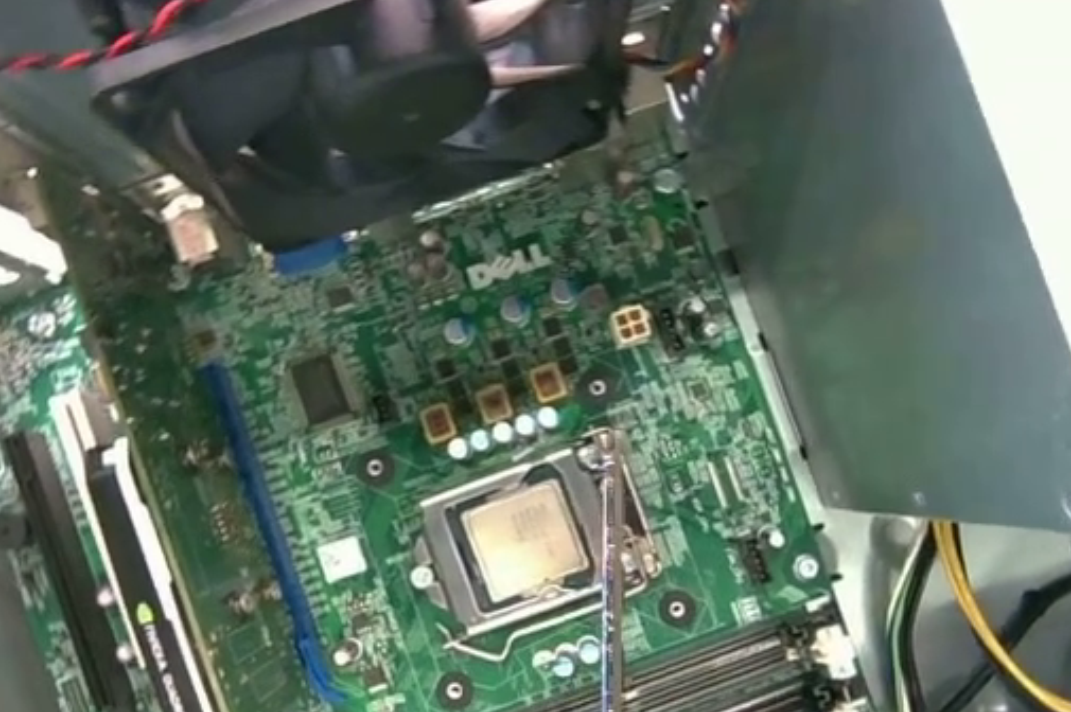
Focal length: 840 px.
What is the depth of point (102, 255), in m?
0.213
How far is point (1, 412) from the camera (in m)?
0.265
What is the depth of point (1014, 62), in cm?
13.0
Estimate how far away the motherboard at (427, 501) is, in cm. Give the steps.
Real span ≈ 24.5 cm
Edges: (30, 614), (771, 405)
Span in the image = √((771 − 30)² + (614 − 405)²) = 770 px
Distance from the camera = focal length × real span / span in the image = 840 × 24.5 / 770 = 26.7 cm
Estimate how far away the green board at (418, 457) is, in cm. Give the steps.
Real span ≈ 24.5 cm
Edges: (23, 596), (748, 342)
Span in the image = √((748 − 23)² + (596 − 342)²) = 768 px
Distance from the camera = focal length × real span / span in the image = 840 × 24.5 / 768 = 26.8 cm
